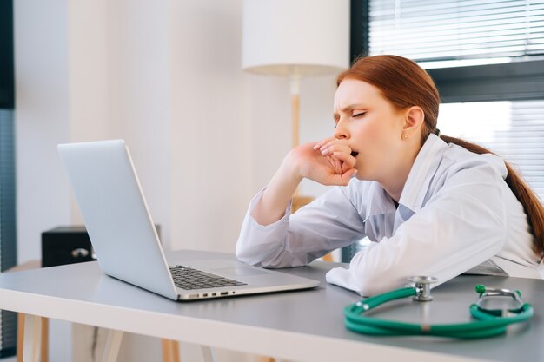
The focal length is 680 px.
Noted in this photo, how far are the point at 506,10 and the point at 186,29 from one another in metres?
1.25

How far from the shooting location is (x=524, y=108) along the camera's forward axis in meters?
2.59

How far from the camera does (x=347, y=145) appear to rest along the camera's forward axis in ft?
4.20

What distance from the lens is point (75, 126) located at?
2656 millimetres

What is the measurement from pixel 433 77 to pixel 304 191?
72 centimetres

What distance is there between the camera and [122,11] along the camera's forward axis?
2.79 m

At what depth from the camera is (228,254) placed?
1523 millimetres

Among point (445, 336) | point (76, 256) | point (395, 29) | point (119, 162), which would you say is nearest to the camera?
point (445, 336)

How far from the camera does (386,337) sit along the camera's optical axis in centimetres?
72

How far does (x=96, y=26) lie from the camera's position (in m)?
2.77

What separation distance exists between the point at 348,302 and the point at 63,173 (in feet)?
6.41

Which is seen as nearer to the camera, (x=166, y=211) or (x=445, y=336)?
(x=445, y=336)

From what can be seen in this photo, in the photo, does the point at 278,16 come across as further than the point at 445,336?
Yes

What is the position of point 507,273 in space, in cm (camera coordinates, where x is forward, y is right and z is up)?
(123, 43, -17)

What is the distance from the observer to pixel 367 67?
4.39ft

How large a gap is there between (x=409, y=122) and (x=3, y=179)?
1943mm

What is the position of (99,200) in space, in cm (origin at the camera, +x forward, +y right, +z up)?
(108, -27, -3)

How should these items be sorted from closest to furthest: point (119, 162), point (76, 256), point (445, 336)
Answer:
point (445, 336) → point (119, 162) → point (76, 256)

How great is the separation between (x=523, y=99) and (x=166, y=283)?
6.71ft

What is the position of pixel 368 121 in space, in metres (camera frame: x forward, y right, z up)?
(1.29, 0.18, 0.11)

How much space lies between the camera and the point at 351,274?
3.38 ft

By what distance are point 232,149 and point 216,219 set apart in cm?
32
